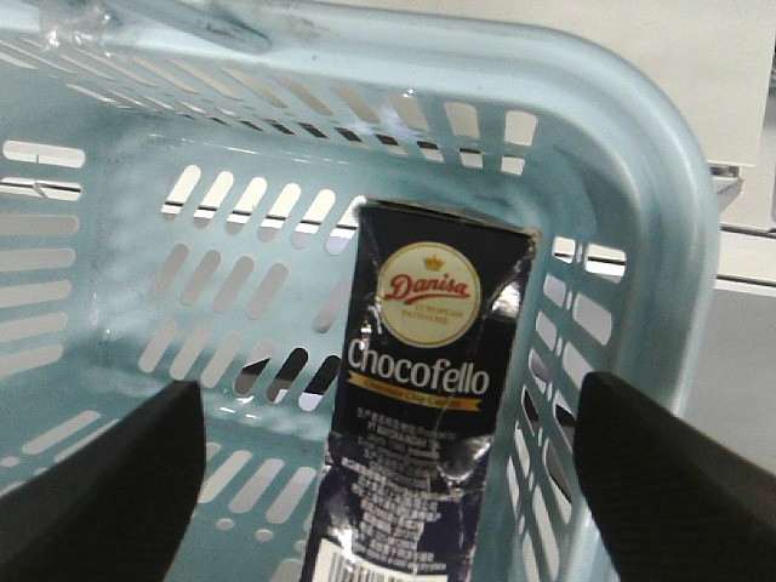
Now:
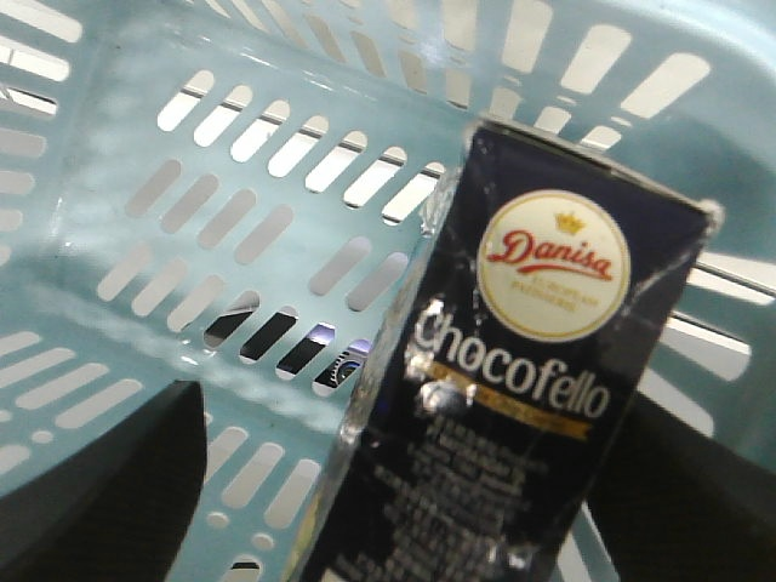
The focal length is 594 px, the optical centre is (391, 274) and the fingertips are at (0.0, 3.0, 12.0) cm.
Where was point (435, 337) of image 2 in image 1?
[361, 359]
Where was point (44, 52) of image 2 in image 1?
[60, 181]
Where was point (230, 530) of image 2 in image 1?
[276, 541]
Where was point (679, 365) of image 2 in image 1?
[580, 335]
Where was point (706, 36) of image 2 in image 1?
[516, 103]
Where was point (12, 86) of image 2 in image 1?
[40, 214]
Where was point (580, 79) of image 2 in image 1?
[467, 130]
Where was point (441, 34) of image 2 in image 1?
[354, 116]
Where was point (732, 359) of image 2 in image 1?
[605, 326]
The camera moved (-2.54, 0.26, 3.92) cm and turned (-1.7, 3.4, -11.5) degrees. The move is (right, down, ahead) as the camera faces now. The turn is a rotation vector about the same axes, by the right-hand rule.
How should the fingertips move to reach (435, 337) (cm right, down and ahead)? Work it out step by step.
Match in image 1: (361, 359)
Lens distortion: small
Corrected for the turn = (361, 359) rotated by (1.7, -3.4, 11.5) degrees = (311, 330)
Disparity in x = 311 − 435 = -124 px
Pixels from centre = 311 − 391 = -80 px
Depth = (focal length × move right − pixels from centre × move ahead) ÷ disparity = (594 × (-2.54) − (-80) × 3.92) ÷ (-124) = (-1508.76 − (-313.6)) ÷ (-124) = -1195.16 ÷ (-124) = 9.6 cm
Right of the camera = (x − centre x) × depth ÷ focal length = (435 − 391) × 9.6 ÷ 594 = 0.7 cm
Down from the camera = (y − centre y) × depth ÷ focal length = (337 − 274) × 9.6 ÷ 594 = 1.0 cm
From the fingertips = (right, down, depth) − fingertips = (0.7, 1.0, 9.6) − (0.0, 3.0, 12.0) = (0.7, -2.0, -2.4) cm
Is that point where the fingertips would close? no
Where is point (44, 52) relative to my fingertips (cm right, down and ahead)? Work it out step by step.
Match in image 1: (60, 181)
Lens distortion: small
Corrected for the turn = (60, 181) rotated by (1.7, -3.4, 11.5) degrees = (38, 89)
Disparity in y = 89 − 52 = 37 px
Pixels from centre = 89 − 274 = -185 px
Depth = (focal length × move down − pixels from centre × move ahead) ÷ disparity = (594 × 0.26 − (-185) × 3.92) ÷ 37 = (154.44 − (-725.2)) ÷ 37 = 879.64 ÷ 37 = 23.8 cm
Right of the camera = (x − centre x) × depth ÷ focal length = (44 − 391) × 23.8 ÷ 594 = -13.9 cm
Down from the camera = (y − centre y) × depth ÷ focal length = (52 − 274) × 23.8 ÷ 594 = -8.9 cm
From the fingertips = (right, down, depth) − fingertips = (-13.9, -8.9, 23.8) − (0.0, 3.0, 12.0) = (-13.9, -11.9, 11.8) cm
Is that point where the fingertips would close? no
